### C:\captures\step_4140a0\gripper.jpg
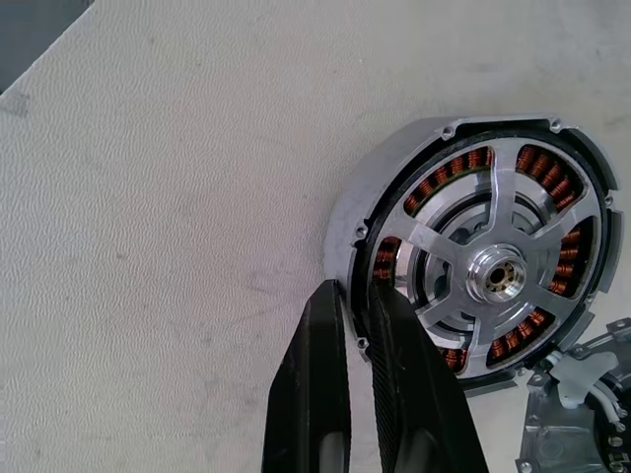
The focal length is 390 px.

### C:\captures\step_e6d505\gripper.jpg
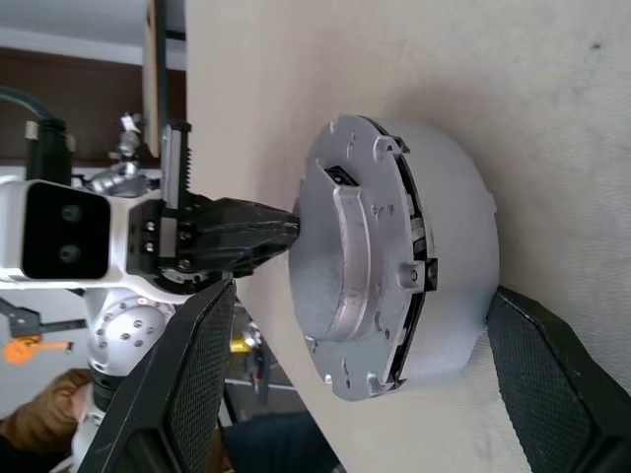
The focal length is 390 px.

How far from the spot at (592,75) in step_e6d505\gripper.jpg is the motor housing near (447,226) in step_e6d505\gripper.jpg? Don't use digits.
Two inches
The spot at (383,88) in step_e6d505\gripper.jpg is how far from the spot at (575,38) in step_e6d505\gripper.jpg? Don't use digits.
Three inches
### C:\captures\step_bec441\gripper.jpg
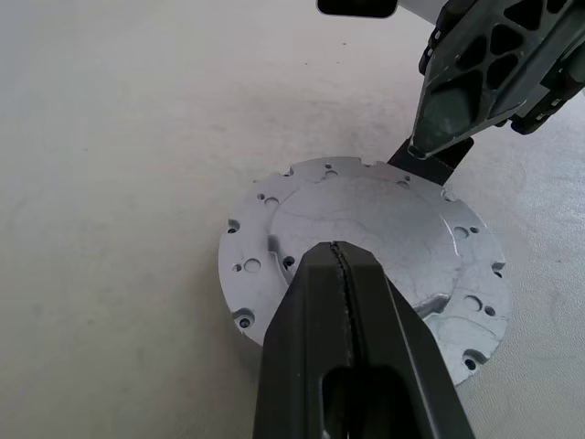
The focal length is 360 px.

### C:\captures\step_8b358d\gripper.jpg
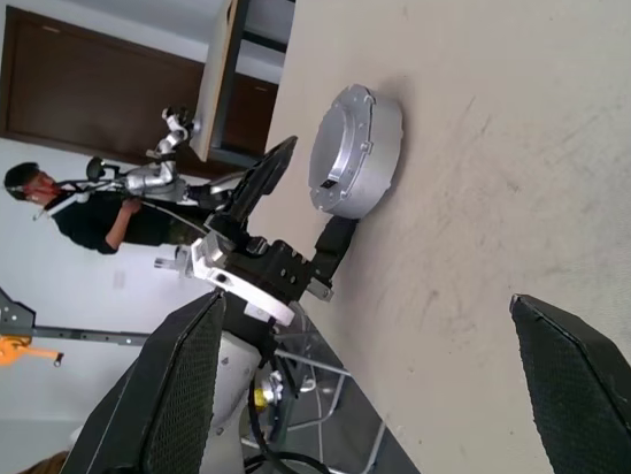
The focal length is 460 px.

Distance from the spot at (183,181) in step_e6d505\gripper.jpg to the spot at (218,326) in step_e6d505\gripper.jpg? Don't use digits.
Five inches
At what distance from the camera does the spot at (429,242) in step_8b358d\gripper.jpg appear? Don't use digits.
Eleven inches
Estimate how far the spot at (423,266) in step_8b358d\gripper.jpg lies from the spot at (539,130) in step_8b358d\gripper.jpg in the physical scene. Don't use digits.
Four inches
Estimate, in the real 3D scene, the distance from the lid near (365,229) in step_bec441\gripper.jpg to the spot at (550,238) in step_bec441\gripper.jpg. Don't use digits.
Five inches
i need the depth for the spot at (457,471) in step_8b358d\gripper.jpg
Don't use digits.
Eight inches
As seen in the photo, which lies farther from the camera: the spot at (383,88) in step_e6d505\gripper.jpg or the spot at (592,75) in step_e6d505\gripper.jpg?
The spot at (383,88) in step_e6d505\gripper.jpg
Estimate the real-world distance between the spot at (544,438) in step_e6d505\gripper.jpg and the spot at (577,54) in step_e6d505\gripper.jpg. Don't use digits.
Three inches
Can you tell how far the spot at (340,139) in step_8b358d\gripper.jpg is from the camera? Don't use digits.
Twelve inches
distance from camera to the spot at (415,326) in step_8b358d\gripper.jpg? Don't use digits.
Eleven inches
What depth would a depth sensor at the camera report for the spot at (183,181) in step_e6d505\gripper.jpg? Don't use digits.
Seven inches
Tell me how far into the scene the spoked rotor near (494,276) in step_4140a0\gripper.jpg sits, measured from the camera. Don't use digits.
Four inches
